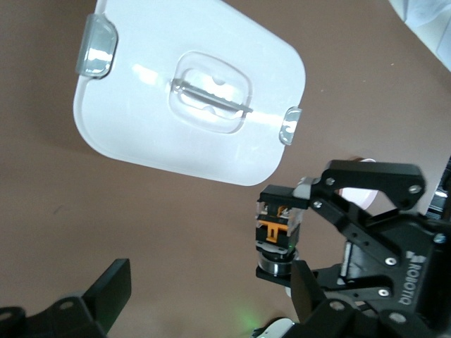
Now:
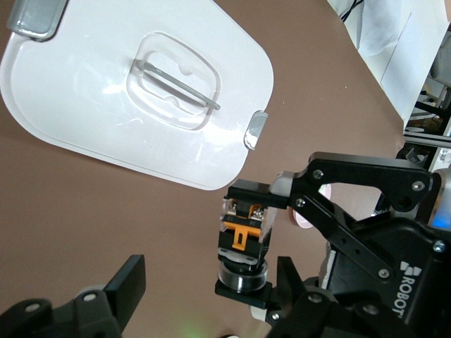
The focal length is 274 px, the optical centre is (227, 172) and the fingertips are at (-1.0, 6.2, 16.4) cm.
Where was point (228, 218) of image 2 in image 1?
[262, 217]
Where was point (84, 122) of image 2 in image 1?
[137, 138]
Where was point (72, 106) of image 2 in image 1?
[127, 126]
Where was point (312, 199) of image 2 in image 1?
[328, 201]
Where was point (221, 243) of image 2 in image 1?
[258, 237]
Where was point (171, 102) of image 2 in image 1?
[208, 111]
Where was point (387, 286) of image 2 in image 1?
[396, 272]
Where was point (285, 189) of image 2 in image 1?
[305, 193]
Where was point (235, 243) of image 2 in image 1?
[268, 237]
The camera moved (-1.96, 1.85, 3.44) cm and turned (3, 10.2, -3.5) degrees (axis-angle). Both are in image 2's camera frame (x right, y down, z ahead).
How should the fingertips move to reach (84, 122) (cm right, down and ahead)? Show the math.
Match in image 1: (137, 138)
Lens distortion: small
Without the rotation = (137, 138) rotated by (-3, -10.2, 3.5) degrees = (82, 143)
Parallax in y = 143 - 122 = 21 px
Pixels from centre = 143 - 172 = -29 px
Depth = (focal length * move down - pixels from centre * move ahead) / parallax = (274 * 1.85 - (-29) * 3.44) / 21 = (506.9 - (-99.76)) / 21 = 606.66 / 21 = 28.9 cm
Right of the camera ≈ -15.3 cm
Down from the camera ≈ -5.3 cm
Offset = (right, down, depth) - fingertips = (-15.3, -5.3, 28.9) - (-1.0, 6.2, 16.4) = (-14.3, -11.5, 12.5) cm
Between the fingers? no
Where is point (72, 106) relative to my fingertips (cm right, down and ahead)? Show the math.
Match in image 1: (127, 126)
Lens distortion: small
Without the rotation = (127, 126) rotated by (-3, -10.2, 3.5) degrees = (71, 129)
Parallax in y = 129 - 106 = 23 px
Pixels from centre = 129 - 172 = -43 px
Depth = (focal length * move down - pixels from centre * move ahead) / parallax = (274 * 1.85 - (-43) * 3.44) / 23 = (506.9 - (-147.92)) / 23 = 654.82 / 23 = 28.5 cm
Right of the camera ≈ -16.3 cm
Down from the camera ≈ -6.9 cm
Offset = (right, down, depth) - fingertips = (-16.3, -6.9, 28.5) - (-1.0, 6.2, 16.4) = (-15.3, -13.1, 12.1) cm
Between the fingers? no
